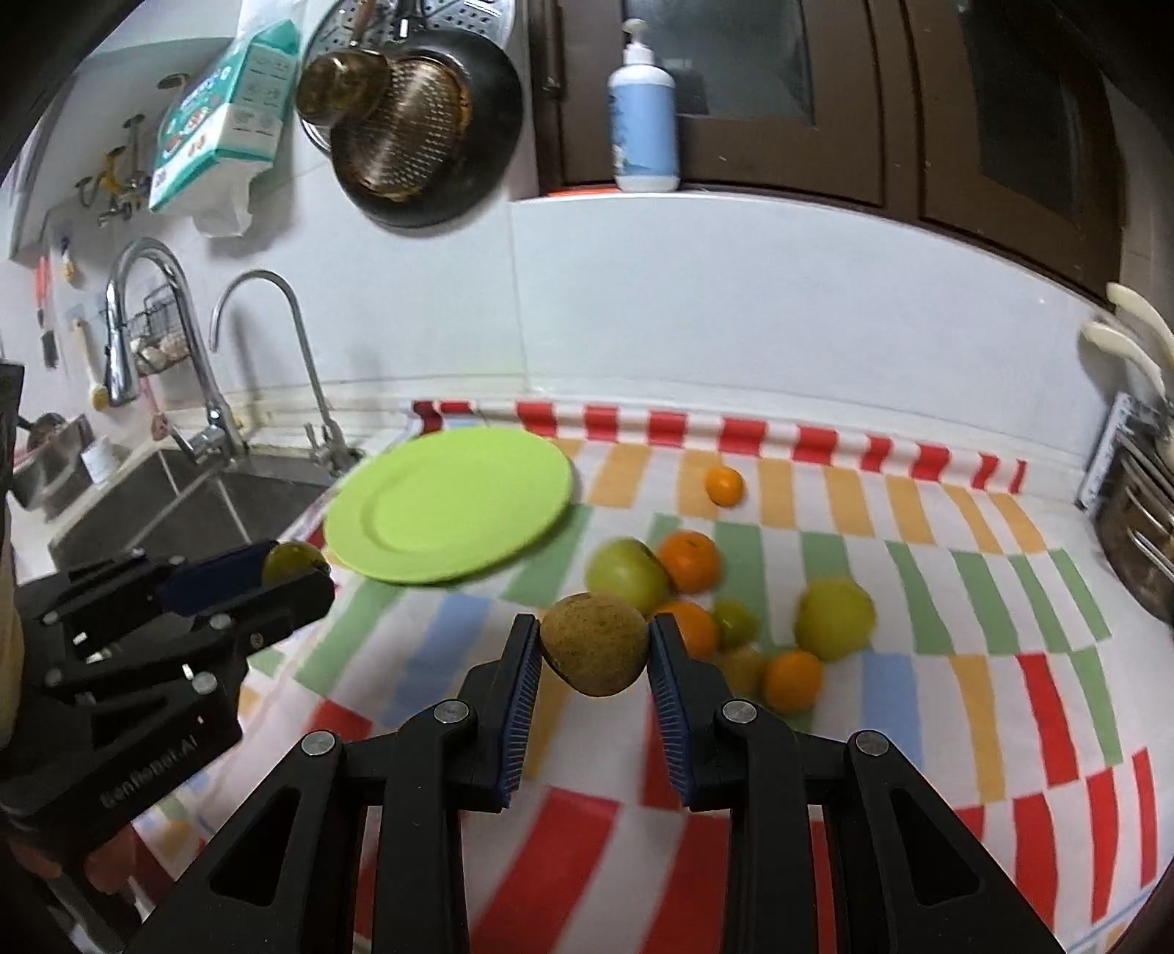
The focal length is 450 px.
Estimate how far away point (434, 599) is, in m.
0.293
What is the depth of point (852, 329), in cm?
34.9
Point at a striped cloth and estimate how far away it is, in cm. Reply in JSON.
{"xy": [968, 654], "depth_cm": 21.8}
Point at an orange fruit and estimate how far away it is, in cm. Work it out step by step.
Location: (687, 555)
Edges: (674, 532), (707, 589)
Span in pixels = √((707 − 674)² + (589 − 532)²) = 66 px
Physical span ≈ 4.3 cm
Distance from the camera = focal length × physical span / span in pixels = 450 × 4.3 / 66 = 29.3 cm
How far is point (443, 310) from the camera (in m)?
0.440
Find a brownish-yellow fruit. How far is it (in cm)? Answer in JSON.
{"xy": [593, 634], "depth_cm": 10.8}
